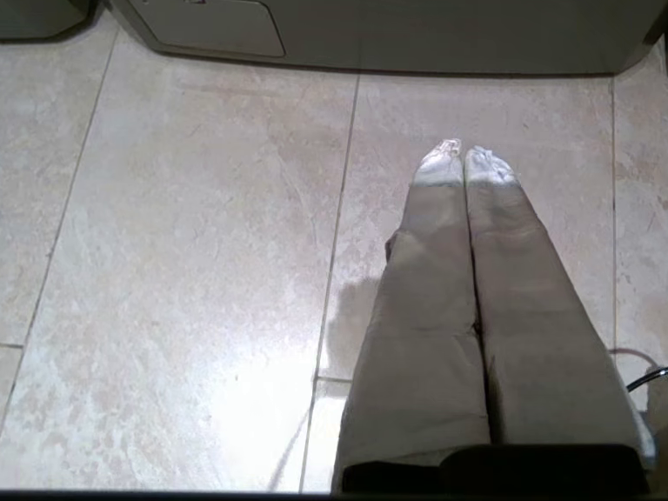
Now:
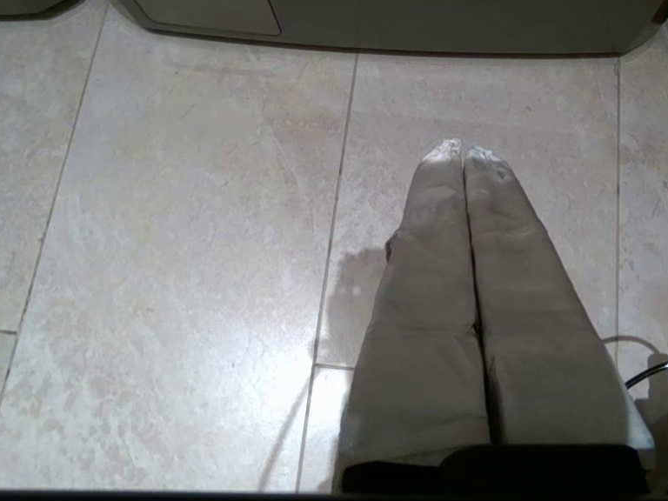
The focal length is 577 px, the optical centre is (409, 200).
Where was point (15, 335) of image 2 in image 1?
[21, 349]
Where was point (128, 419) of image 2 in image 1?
[131, 432]
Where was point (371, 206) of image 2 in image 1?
[373, 222]
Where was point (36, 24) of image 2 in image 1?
[48, 47]
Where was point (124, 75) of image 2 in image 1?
[133, 95]
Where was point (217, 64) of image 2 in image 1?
[223, 85]
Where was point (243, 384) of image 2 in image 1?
[245, 397]
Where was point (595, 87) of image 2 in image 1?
[590, 106]
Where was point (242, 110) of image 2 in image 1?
[247, 129]
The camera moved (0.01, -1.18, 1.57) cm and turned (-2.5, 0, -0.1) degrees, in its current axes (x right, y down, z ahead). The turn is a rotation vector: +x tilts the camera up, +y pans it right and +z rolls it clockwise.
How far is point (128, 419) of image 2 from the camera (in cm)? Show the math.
Match in image 1: (131, 432)
Lens distortion: small
Corrected for the turn = (131, 432) rotated by (2.5, 0, 0.1) degrees = (135, 403)
Shift in y = 403 − 419 = -16 px
Pixels from centre = 403 − 200 = 203 px
Depth = (focal length × move down − pixels from centre × move ahead) / shift = (577 × (-1.18) − 203 × 1.57) / (-16) = (-680.86 − 318.71) / (-16) = -999.57 / (-16) = 62.5 cm
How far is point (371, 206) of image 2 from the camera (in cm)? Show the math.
Match in image 1: (373, 222)
Lens distortion: small
Corrected for the turn = (373, 222) rotated by (2.5, 0, 0.1) degrees = (373, 197)
Shift in y = 197 − 206 = -9 px, too small to triangulate
Estimated depth ≈ 68.0 cm
